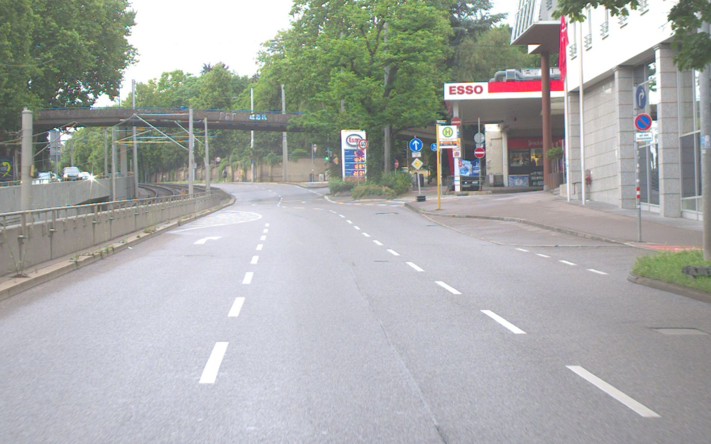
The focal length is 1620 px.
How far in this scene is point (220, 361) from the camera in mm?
13334

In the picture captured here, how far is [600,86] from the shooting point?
215ft

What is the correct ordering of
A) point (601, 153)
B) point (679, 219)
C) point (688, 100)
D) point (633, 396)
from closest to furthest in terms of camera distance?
point (633, 396) → point (679, 219) → point (688, 100) → point (601, 153)

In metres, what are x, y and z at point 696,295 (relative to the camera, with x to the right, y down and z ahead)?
(4.41, 0.95, 20.99)

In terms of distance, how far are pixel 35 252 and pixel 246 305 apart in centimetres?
719

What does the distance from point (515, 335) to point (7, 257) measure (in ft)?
32.5

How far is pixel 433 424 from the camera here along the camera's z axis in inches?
397

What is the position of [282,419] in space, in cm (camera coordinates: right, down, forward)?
(-46, 123, 1020)

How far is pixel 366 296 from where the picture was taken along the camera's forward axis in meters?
20.6

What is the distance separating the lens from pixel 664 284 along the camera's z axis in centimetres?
2345

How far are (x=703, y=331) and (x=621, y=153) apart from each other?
45.3 m

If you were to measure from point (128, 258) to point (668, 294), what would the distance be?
1178 centimetres

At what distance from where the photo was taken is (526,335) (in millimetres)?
15708

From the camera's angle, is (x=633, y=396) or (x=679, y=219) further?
(x=679, y=219)

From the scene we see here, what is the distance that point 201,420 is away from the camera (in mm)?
10202

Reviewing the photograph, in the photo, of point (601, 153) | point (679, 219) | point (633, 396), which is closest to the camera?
point (633, 396)

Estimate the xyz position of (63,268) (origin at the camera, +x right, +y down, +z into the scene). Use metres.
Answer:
(-4.50, 0.71, 24.98)

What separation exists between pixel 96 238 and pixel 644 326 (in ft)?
60.1

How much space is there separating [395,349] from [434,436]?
495 centimetres

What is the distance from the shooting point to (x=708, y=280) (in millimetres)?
22023

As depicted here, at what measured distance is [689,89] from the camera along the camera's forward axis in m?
50.0

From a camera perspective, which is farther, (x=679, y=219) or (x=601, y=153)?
(x=601, y=153)
